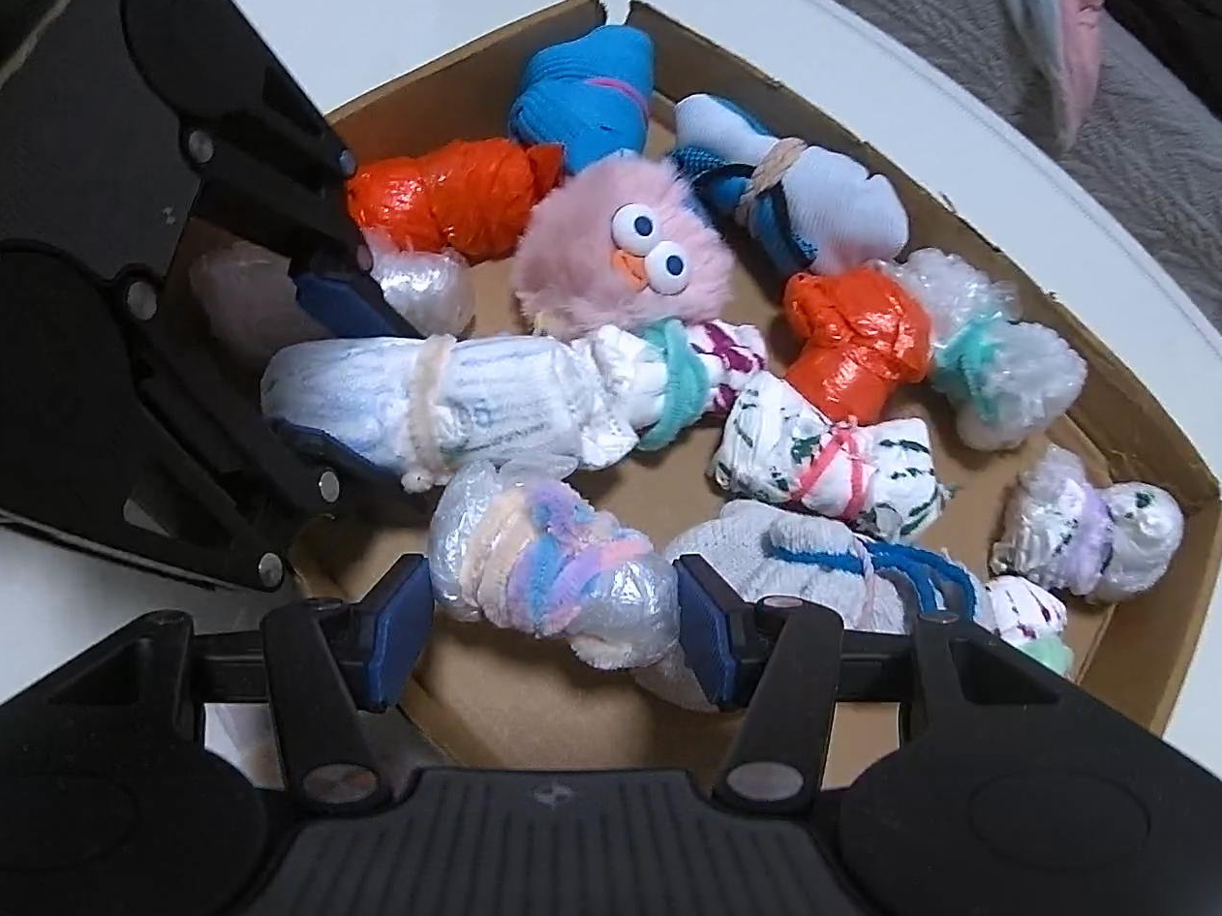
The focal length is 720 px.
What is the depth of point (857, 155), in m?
0.24
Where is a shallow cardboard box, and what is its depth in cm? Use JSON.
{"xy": [499, 696], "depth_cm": 18.1}
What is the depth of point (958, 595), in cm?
14.9
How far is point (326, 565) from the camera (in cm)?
19.3
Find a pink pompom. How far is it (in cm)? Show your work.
Location: (574, 286)
Edges: (514, 257), (715, 232)
Apparent span = √((715 - 514)² + (257 - 232)²) = 203 px
Actual span ≈ 6.2 cm
Distance = focal length · actual span / apparent span = 720 · 6.2 / 203 = 22.0 cm
